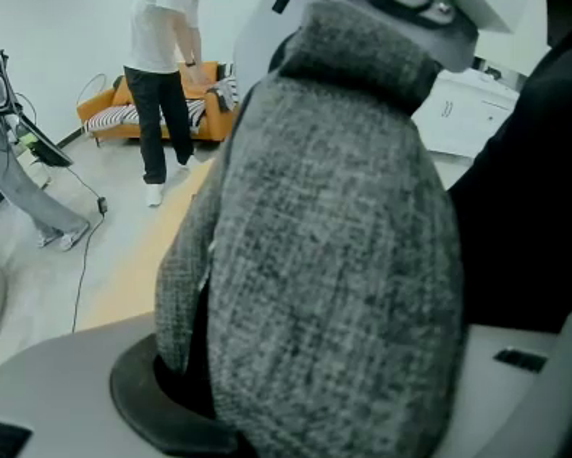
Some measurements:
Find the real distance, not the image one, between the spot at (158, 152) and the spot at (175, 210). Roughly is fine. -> Approximately 0.8 m.
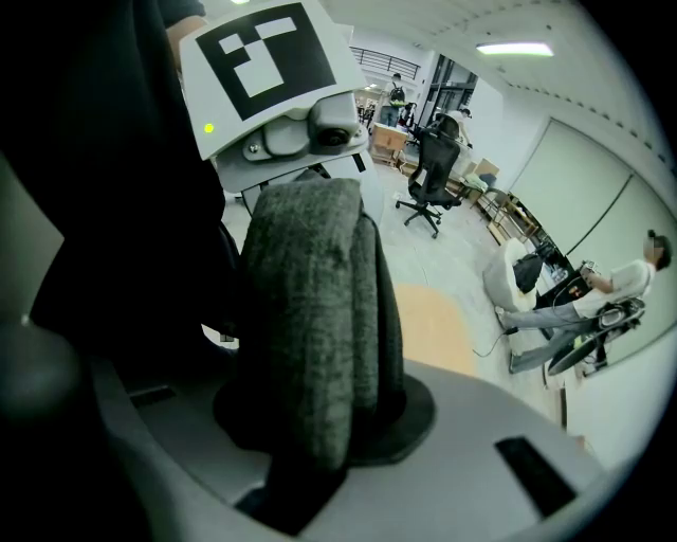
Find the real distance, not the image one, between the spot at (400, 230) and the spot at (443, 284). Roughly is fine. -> Approximately 0.7 m.
